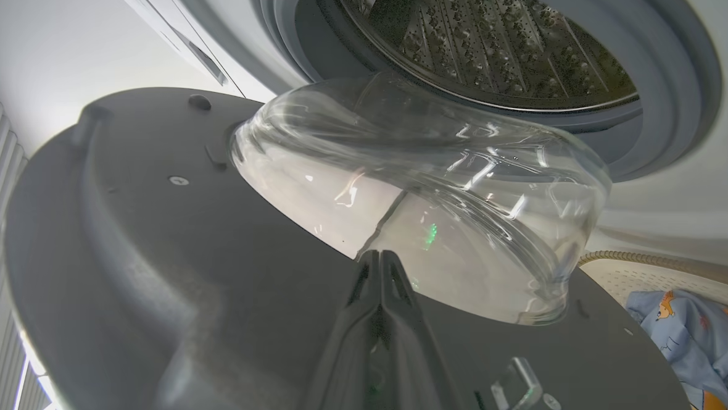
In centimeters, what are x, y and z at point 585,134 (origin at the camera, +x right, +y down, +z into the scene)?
(20.7, -6.5, 27.7)

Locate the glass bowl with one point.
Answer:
[440, 192]

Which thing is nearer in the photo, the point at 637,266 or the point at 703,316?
the point at 703,316

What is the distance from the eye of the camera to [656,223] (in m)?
0.278

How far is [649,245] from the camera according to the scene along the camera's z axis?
33.1 cm

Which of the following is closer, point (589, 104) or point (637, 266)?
point (589, 104)

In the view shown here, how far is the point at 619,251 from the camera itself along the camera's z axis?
39.4cm

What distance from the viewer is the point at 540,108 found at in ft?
1.119

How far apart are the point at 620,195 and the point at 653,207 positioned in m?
0.026

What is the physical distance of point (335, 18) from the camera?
30.8 centimetres

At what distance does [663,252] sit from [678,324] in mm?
102

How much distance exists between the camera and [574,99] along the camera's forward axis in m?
0.329

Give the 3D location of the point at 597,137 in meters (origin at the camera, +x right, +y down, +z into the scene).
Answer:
(0.209, -0.061, 0.265)

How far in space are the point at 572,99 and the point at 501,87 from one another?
89 mm

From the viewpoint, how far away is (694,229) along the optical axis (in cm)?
24.4

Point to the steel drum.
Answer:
(488,44)

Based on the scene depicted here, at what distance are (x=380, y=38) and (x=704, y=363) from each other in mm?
523

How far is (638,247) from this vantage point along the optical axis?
0.356 m

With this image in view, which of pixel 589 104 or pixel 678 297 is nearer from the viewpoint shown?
pixel 589 104
